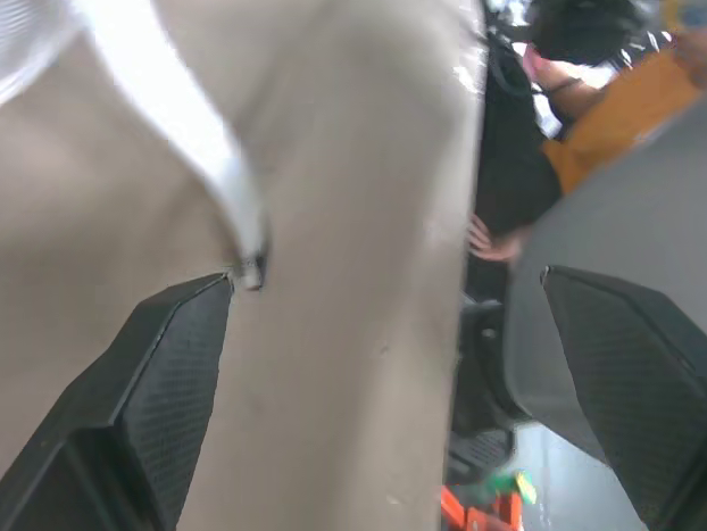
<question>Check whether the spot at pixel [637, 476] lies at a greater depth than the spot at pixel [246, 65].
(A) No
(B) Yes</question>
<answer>(A)</answer>
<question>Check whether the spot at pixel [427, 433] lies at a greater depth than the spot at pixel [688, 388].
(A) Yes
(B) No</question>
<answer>(A)</answer>
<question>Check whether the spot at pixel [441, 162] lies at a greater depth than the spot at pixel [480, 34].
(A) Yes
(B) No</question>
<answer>(B)</answer>
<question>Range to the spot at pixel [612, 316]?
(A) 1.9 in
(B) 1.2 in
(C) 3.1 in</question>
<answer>(C)</answer>
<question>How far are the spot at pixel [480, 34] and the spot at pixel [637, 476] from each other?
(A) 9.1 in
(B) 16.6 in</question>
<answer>(B)</answer>
